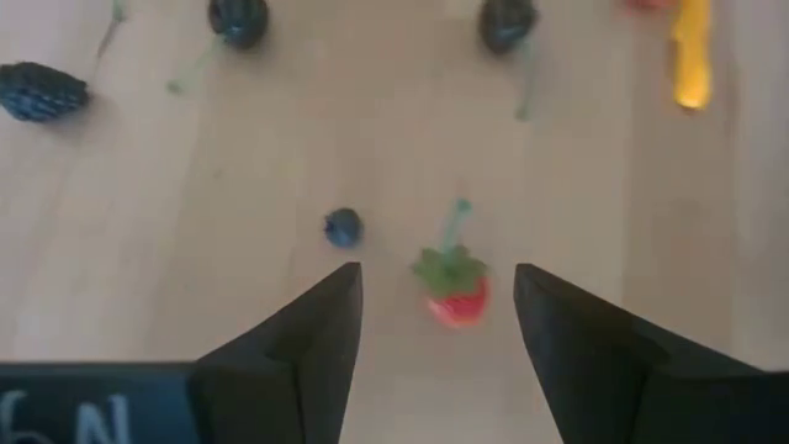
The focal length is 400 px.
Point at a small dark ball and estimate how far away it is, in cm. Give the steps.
Pixel: (343, 227)
Opposite edges: (324, 228), (363, 228)
Size in pixels = 363 − 324 = 39 px
True size ≈ 1.5 cm
Depth = focal length × true size ÷ size in pixels = 400 × 1.5 ÷ 39 = 15.4 cm
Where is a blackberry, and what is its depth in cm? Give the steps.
Pixel: (42, 93)
Opposite edges: (44, 67), (44, 121)
Size in pixels = 121 − 67 = 54 px
True size ≈ 2.1 cm
Depth = focal length × true size ÷ size in pixels = 400 × 2.1 ÷ 54 = 15.6 cm
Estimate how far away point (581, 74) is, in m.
0.187
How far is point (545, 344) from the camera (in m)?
0.084
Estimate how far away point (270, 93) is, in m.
0.174
